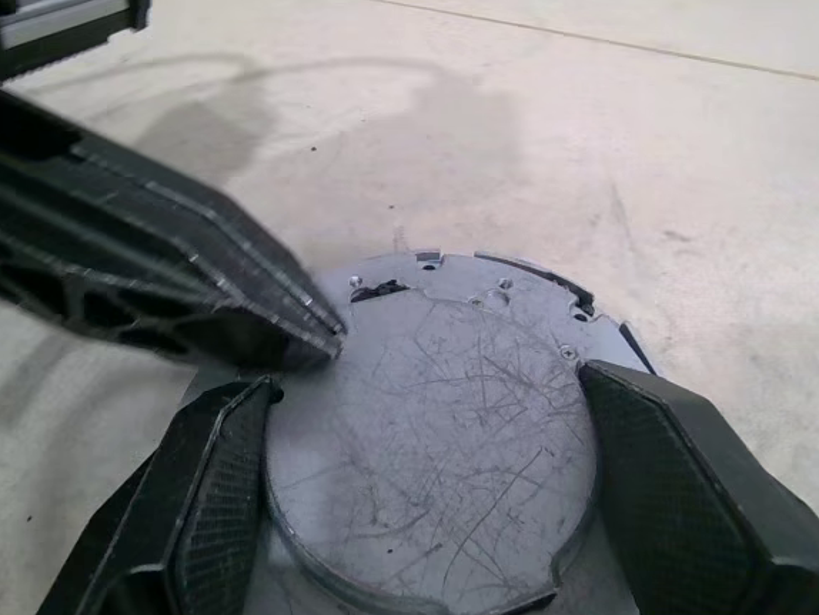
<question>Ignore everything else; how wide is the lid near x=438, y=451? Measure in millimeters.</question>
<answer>50 millimeters</answer>
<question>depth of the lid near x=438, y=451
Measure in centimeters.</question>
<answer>9.2 centimeters</answer>
